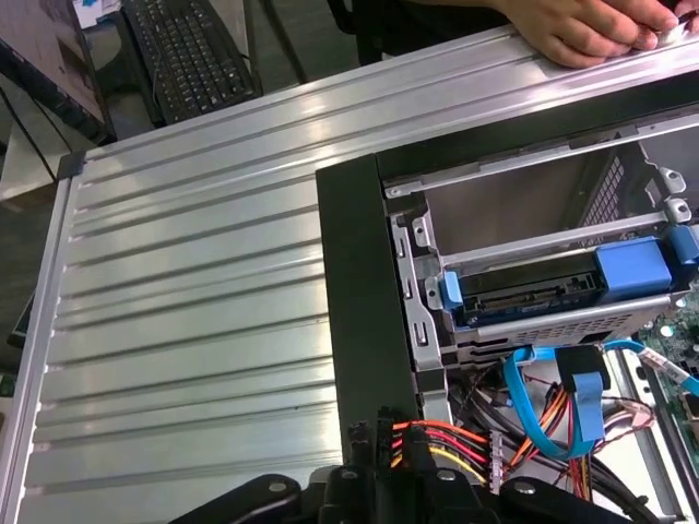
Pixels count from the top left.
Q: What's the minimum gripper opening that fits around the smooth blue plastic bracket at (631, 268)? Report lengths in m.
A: Close to 0.027 m.
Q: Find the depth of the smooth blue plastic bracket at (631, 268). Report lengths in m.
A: Maybe 0.198 m.
